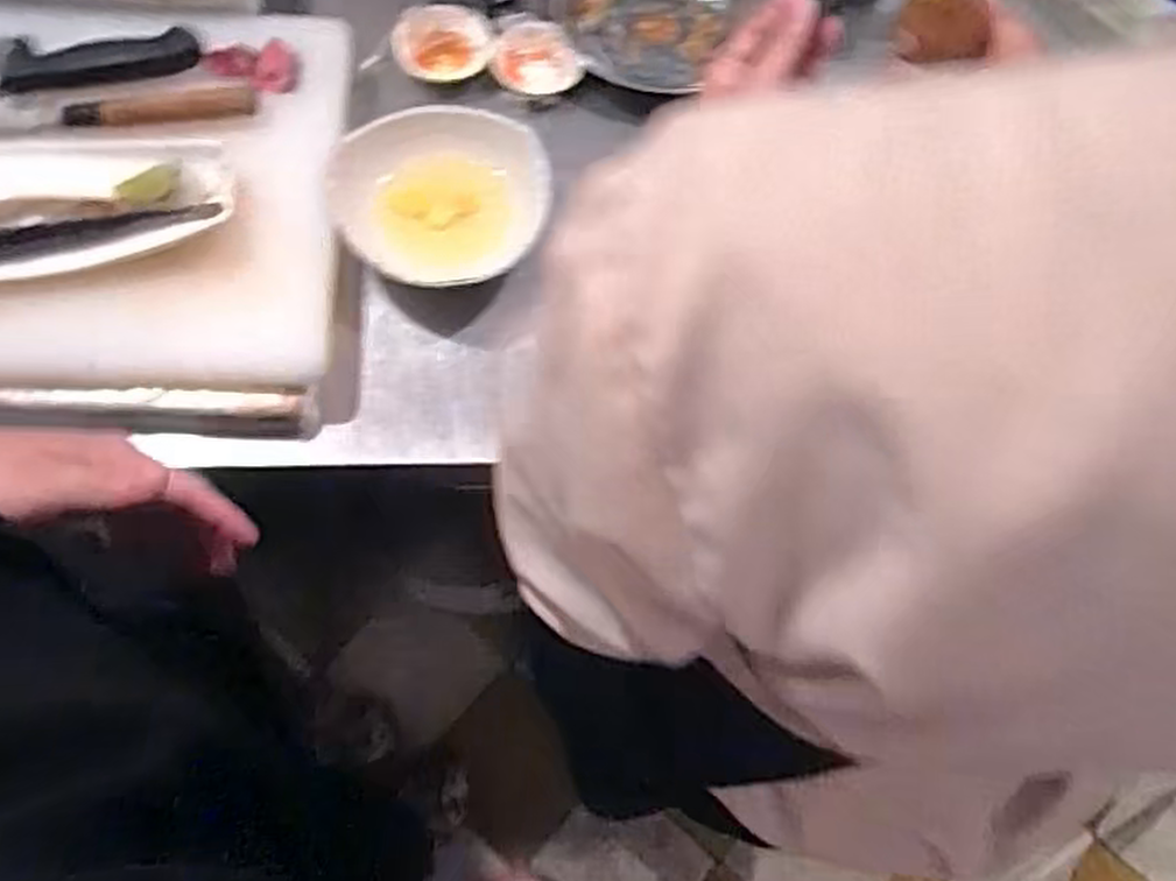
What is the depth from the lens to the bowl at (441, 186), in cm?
67.1
